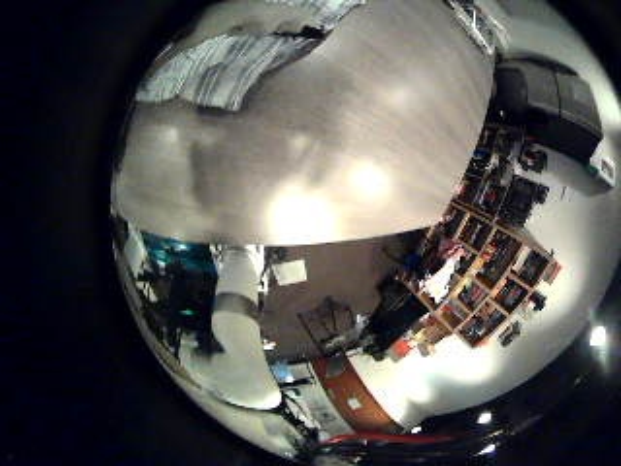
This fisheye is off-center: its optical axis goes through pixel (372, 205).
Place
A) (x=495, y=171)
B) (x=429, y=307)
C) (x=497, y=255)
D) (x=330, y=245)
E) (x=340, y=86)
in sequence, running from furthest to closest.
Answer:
(x=429, y=307) > (x=495, y=171) > (x=497, y=255) > (x=330, y=245) > (x=340, y=86)

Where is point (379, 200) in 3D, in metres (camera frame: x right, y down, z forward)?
(0.014, -0.009, 0.303)

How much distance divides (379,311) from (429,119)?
2.93 m

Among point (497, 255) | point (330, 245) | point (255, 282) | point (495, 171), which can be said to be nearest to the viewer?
point (255, 282)

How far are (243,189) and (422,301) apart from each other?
8.221 feet

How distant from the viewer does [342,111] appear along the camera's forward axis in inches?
7.65

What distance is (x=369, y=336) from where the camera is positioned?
2048 millimetres

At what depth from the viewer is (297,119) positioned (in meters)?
0.17

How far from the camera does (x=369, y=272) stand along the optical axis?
1763mm

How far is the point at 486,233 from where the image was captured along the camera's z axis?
164.4 cm

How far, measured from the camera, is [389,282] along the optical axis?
81.17 inches

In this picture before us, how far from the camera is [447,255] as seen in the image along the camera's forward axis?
1.23 metres

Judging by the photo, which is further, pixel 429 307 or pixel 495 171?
pixel 429 307

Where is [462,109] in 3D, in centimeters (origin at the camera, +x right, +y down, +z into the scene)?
(25.8, -27.3, 32.6)

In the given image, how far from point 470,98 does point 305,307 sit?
2.25 m

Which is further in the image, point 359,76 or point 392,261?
point 392,261

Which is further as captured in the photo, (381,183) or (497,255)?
(497,255)

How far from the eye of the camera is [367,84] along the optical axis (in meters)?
0.19

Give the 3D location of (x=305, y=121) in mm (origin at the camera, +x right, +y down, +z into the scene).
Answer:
(-94, -117, 175)

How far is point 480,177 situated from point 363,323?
311.4 cm

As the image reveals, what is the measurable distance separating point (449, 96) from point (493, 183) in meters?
1.90

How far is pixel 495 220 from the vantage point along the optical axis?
1414 mm

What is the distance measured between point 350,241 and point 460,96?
136.4 cm
